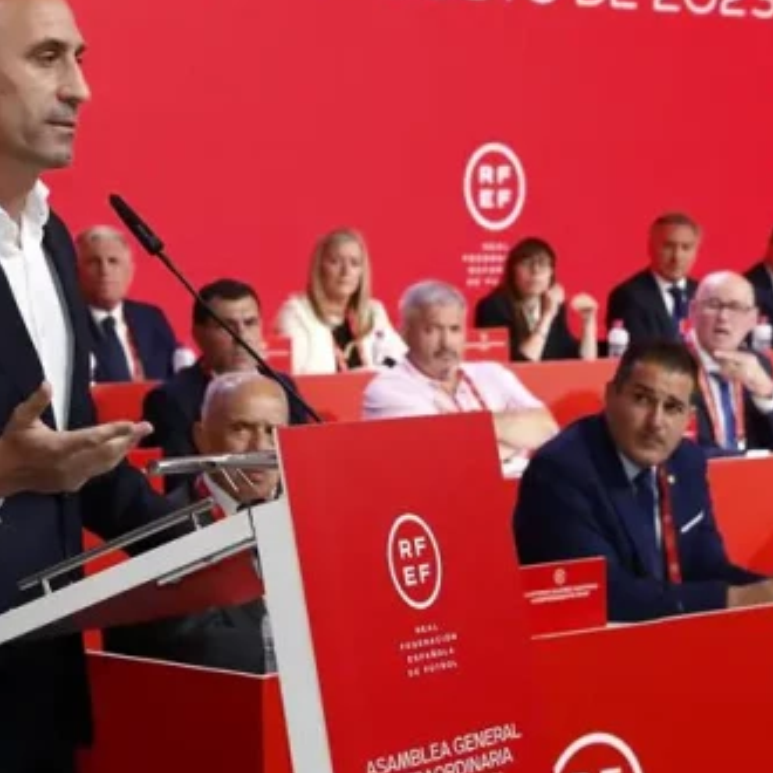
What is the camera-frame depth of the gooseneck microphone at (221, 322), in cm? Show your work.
Edges: (110, 195), (312, 422)
True size across the line of sight ≈ 31.5 cm
Apparent size = √((312 - 110)² + (422 - 195)²) = 304 px
Focal length ≈ 2050 px
Distance from the camera = focal length × true size / apparent size = 2050 × 31.5 / 304 = 212.4 cm
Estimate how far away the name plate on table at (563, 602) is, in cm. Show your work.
Edges: (523, 596), (607, 596)
True size across the line of sight ≈ 11.5 cm
Apparent size = 607 - 523 = 84 px
Distance from the camera = focal length × true size / apparent size = 2050 × 11.5 / 84 = 280.7 cm
